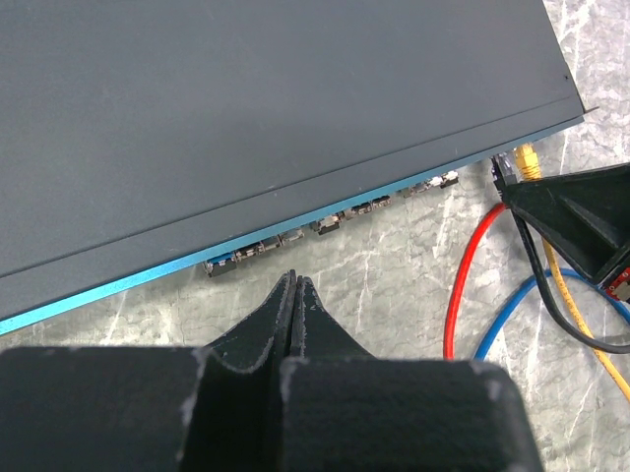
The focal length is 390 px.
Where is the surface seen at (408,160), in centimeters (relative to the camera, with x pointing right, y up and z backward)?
(5.3, 4.4, -21.8)

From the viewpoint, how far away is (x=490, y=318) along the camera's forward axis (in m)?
0.28

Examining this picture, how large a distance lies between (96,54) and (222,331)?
146 millimetres

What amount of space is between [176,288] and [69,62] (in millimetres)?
115

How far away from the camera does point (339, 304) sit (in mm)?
238

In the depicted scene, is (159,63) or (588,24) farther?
(588,24)

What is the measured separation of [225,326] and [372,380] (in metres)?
0.19

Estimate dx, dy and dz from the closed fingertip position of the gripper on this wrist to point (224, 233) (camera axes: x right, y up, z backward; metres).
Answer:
(-0.034, 0.020, -0.026)

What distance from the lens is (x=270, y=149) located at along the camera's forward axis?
189 mm

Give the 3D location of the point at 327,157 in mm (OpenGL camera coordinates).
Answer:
(7, 42, -200)

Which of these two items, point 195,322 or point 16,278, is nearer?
point 16,278

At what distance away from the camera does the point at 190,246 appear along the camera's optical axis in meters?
0.17

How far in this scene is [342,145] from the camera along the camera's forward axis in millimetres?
204

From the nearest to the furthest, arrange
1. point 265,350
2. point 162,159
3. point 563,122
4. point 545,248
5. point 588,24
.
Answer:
point 265,350, point 162,159, point 563,122, point 545,248, point 588,24

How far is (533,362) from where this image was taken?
11.41 inches

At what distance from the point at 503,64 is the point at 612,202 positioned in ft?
0.38

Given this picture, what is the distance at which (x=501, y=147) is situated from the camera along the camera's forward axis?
0.811ft

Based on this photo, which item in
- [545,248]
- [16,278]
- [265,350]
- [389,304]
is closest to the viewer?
[265,350]

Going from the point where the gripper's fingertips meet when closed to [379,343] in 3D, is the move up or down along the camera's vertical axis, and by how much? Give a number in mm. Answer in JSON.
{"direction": "down", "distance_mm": 49}

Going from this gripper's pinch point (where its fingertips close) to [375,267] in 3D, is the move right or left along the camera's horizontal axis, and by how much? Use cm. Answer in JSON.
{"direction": "right", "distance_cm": 4.6}

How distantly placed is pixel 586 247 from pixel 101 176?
25.6 cm

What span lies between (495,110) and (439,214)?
7.7 centimetres

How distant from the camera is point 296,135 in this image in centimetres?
19.5

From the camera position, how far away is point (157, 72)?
174 mm

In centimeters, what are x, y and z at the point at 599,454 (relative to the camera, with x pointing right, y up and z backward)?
(22.7, -17.1, -30.3)

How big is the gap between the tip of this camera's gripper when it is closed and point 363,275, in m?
0.10

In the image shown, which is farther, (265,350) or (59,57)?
(59,57)
